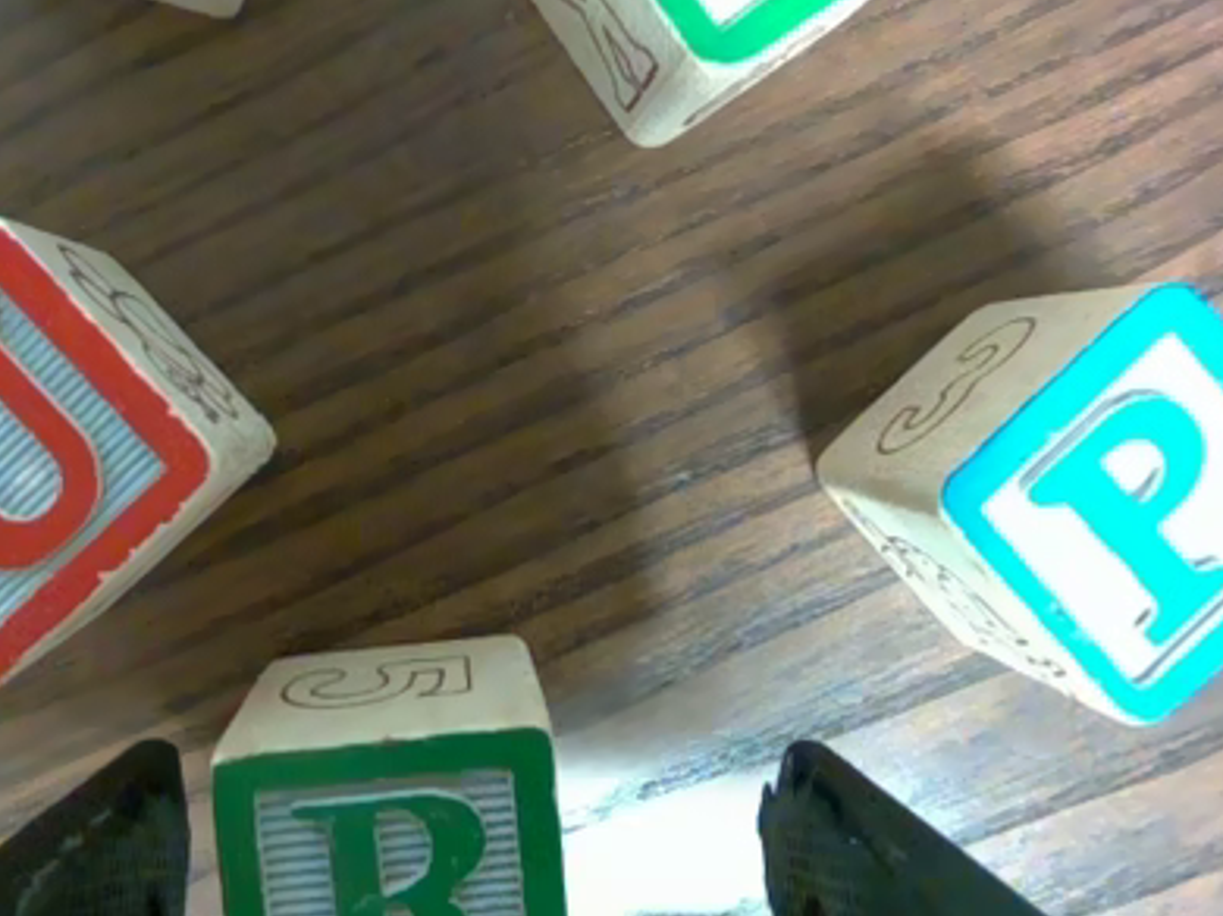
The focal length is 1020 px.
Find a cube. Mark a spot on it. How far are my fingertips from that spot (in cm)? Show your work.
Where the fingertips would meet: pixel (458, 799), depth ≈ 9.5 cm
Cube: pixel (381, 770), depth ≈ 8.6 cm
Forward = object depth - fingertip depth = 8.6 - 9.5 = -0.9 cm
Right of the fingertips ≈ -0.6 cm
Down from the fingertips ≈ -0.6 cm
Total distance = √(forward² + right² + down²) = √((-0.9)² + (-0.6)² + (-0.6)²) = 1.2 cm
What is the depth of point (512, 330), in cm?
11.5
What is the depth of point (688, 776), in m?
0.119
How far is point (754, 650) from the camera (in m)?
0.118
